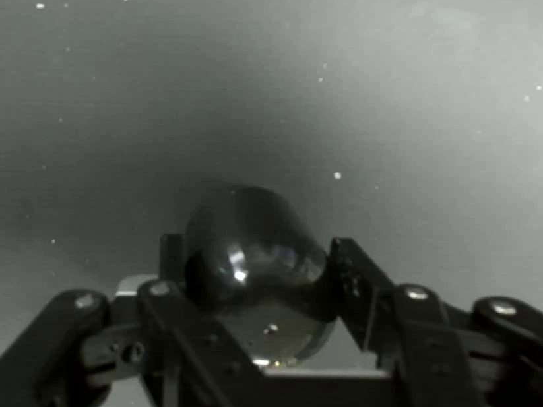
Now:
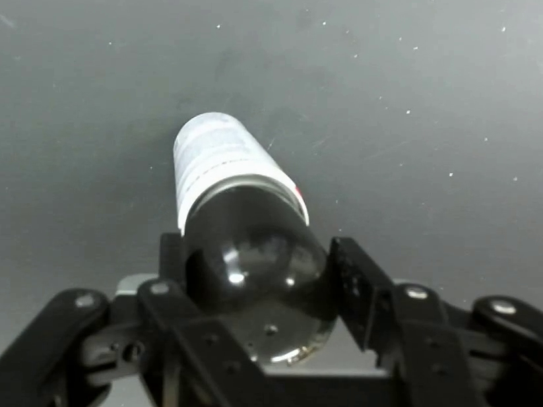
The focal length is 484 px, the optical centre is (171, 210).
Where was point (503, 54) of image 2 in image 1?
hidden
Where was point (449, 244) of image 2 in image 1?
out of view
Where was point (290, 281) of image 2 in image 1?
moved
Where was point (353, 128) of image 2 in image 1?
hidden
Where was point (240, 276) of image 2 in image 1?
moved
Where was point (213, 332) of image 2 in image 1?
on the gripper
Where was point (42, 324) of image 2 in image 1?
on the gripper
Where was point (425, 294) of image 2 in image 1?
on the gripper
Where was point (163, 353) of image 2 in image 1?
on the gripper
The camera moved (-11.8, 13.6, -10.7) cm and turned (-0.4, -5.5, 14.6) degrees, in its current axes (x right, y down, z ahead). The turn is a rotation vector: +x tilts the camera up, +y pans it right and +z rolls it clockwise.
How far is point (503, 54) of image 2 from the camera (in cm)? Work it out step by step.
Match in image 1: hidden, so can't triangulate
Depth: about 30.8 cm
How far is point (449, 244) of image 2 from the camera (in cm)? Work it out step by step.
Match in image 1: out of view, so can't triangulate
Depth: about 35.5 cm
